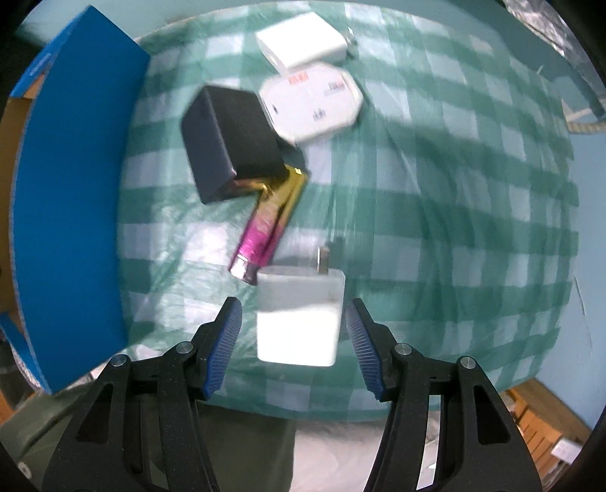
> If I'm looking through this camera, how far away is the white octagonal adapter, in mm? Digits only.
124
> Do you have the black block in sight?
Yep.
> Find a white plug charger and give the pixel.
(299, 318)
> What distance is the pink-gold bar at pixel (269, 223) from the camera at, in mm? Digits only.
144
> distance camera the surface at (395, 391)
Measure in mm. Digits only.
60
